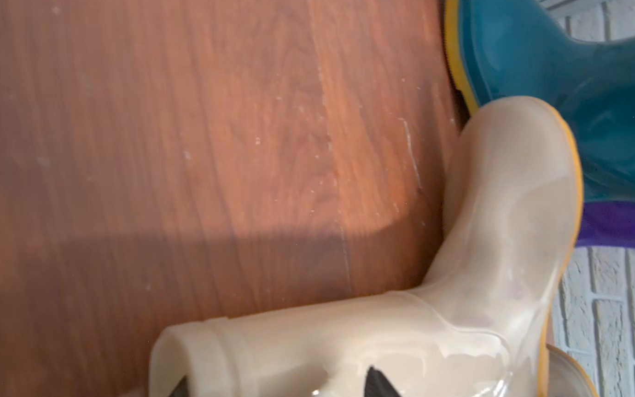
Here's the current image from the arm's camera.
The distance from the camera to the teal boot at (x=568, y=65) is 11.0 inches.
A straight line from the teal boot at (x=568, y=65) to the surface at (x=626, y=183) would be 3.9 inches long.
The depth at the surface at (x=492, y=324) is 7.2 inches.
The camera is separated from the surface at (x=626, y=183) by 10.7 inches.
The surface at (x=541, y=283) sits 8.2 inches from the camera.
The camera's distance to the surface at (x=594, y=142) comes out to 10.6 inches.
